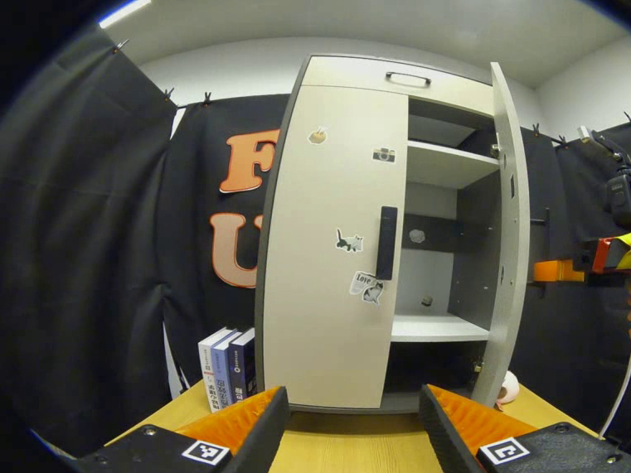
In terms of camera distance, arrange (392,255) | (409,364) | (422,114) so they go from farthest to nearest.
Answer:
1. (409,364)
2. (422,114)
3. (392,255)

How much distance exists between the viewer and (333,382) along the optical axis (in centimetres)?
49.3

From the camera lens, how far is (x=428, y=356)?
2.577 ft

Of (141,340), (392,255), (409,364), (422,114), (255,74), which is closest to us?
(392,255)

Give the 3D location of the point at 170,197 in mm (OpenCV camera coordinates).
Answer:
(-659, -210, 1063)

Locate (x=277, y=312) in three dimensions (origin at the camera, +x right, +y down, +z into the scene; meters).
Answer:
(-0.080, 0.171, 0.510)

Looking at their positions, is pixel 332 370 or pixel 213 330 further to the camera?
pixel 213 330

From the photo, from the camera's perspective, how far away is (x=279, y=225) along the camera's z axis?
0.521 meters

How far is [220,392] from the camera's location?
21.18 inches

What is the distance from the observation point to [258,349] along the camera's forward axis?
50.7cm

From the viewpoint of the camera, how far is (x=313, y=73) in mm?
561

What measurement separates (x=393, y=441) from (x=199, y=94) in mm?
1837

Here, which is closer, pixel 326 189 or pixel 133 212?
pixel 326 189

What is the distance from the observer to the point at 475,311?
58.7 cm

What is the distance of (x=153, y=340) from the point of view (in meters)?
0.959

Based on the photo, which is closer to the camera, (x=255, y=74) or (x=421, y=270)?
(x=421, y=270)

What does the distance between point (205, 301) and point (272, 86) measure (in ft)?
3.936

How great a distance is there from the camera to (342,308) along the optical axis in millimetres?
501

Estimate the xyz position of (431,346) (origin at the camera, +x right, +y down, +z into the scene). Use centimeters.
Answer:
(39.4, 43.2, 77.9)

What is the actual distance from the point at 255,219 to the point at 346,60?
732 mm

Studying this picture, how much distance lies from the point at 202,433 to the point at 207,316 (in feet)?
3.634

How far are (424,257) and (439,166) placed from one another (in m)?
0.338

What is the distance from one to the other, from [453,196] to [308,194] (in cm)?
54.1
